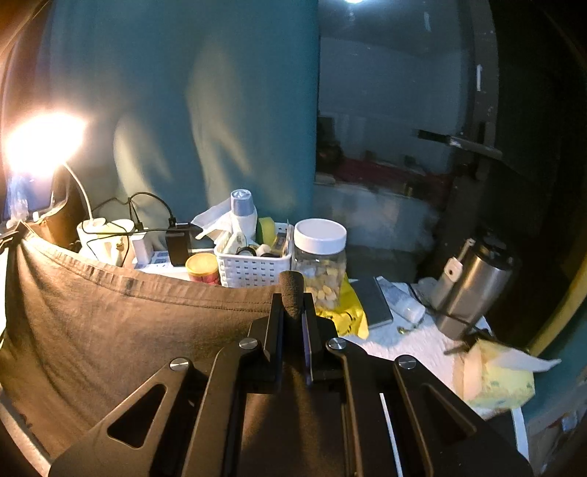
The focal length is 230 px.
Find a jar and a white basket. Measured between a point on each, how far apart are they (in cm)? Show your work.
Jar: pixel (323, 264), depth ≈ 26.7 cm
White basket: pixel (256, 264), depth ≈ 27.1 cm
Offset in the image plane ≈ 8.0 cm
Depth offset = 27.1 - 26.7 = 0.4 cm
Total distance = sqrt(offset in the image plane^2 + depth offset^2) = sqrt(8.0^2 + 0.4^2) = 8.0 cm
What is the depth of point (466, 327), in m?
0.249
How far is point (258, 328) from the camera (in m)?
0.088
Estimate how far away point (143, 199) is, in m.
0.339
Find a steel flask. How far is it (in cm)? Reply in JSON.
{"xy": [473, 282], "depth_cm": 22.9}
